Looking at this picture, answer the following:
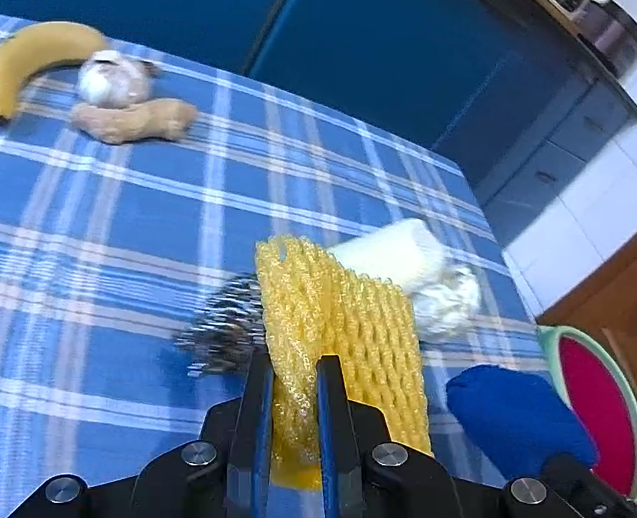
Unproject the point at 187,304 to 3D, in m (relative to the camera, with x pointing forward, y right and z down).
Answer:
(0.224, -0.068, 0.024)

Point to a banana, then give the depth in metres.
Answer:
[27, 63], 0.245 metres

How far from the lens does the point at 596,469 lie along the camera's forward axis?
455 mm

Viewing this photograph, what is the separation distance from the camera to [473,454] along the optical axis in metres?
0.25

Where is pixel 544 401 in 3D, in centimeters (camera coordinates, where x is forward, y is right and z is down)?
(20.0, 11.6, 7.3)

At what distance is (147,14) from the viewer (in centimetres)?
46.8

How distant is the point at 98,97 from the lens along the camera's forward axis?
265 mm

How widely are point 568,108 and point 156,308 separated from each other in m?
1.14

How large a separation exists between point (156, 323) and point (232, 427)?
137 millimetres

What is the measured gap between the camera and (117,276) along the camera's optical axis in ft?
0.70

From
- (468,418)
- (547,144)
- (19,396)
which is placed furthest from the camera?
(547,144)

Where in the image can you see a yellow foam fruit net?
(346, 327)

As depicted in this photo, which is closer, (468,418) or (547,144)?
(468,418)

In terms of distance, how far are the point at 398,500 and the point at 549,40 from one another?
3.145 ft

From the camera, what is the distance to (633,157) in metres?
1.17

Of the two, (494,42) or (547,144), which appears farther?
(547,144)

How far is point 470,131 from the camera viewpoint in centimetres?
91.8

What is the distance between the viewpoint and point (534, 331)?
375mm

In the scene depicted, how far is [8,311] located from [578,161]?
150.5 cm
